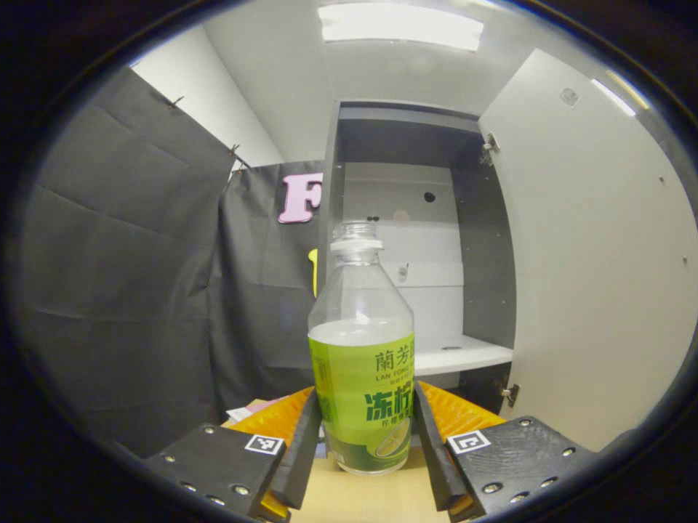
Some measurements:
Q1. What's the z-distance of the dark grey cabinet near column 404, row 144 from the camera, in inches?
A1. 22.8 in

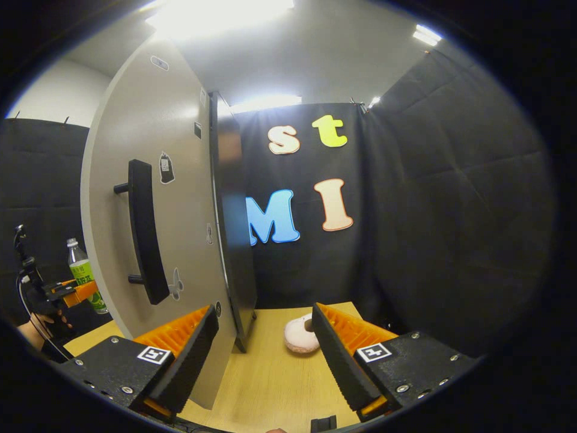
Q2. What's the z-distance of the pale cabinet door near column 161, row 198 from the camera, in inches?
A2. 8.4 in

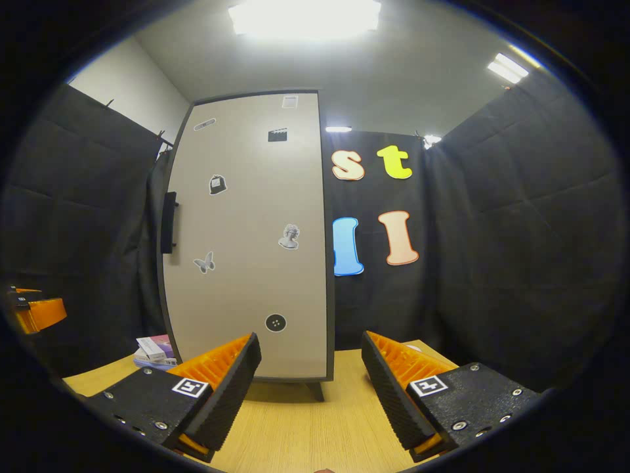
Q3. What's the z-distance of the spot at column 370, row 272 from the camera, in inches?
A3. 42.6 in

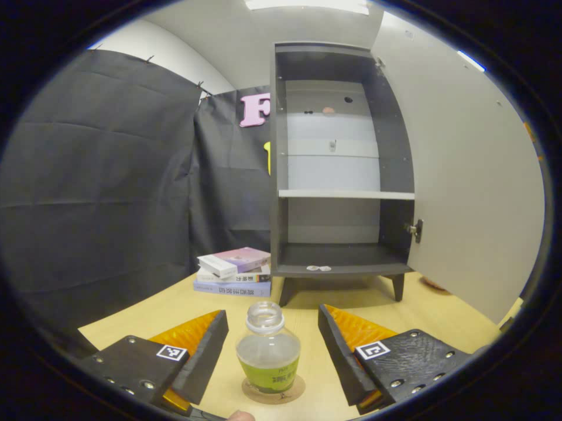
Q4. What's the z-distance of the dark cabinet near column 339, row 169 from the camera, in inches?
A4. 27.5 in

